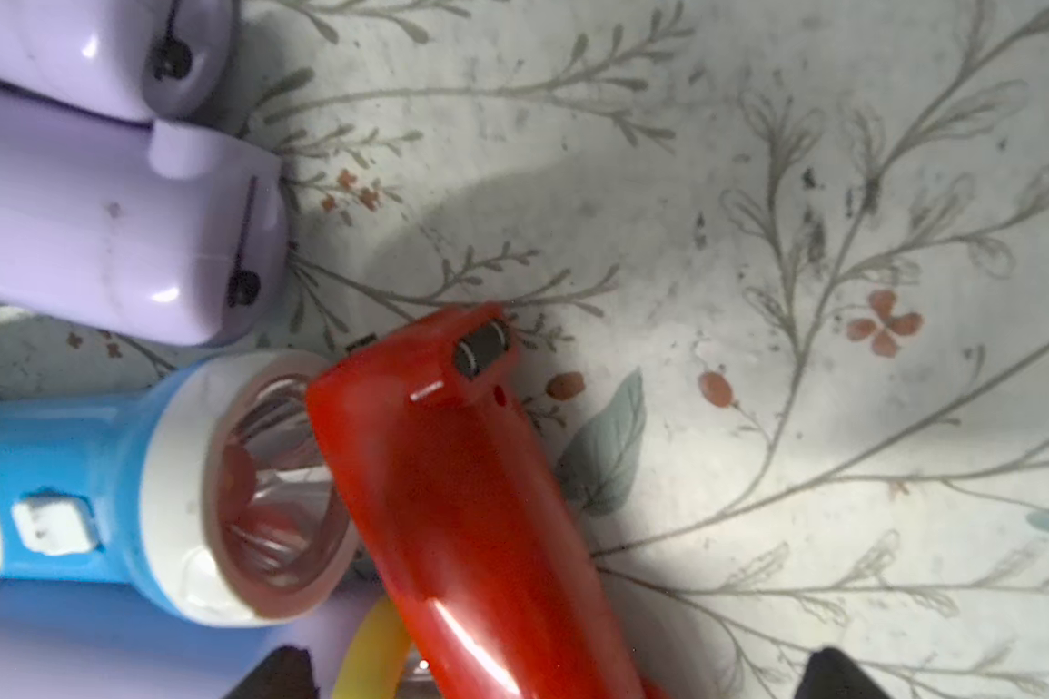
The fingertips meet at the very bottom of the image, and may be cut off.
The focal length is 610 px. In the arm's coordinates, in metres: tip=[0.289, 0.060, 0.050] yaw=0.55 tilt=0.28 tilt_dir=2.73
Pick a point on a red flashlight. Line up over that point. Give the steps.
Red flashlight: pixel (472, 538)
Spot straight below the gripper: (578, 624)
Error right in the image ≈ -0.017 m
Error up in the image ≈ 0.016 m
Image right, in the arm's axes = (cos(yaw), sin(yaw)) = (cos(0.55), sin(0.55)) = (0.853, 0.523)
Image up, in the arm's axes = (-sin(yaw), cos(yaw)) = (-0.523, 0.853)
Move = error right × image right + error up × image up = -0.017 × (0.853, 0.523) + 0.016 × (-0.523, 0.853) = (-0.023, 0.005) m
Goal = tip + move = (0.289, 0.060) + (-0.023, 0.005) = (0.266, 0.065) m
Length of the move = √((-0.023)² + 0.005²) = 0.024 m
Already lined up (within 0.02 m)? 0.024 ≥ 0.02, so no
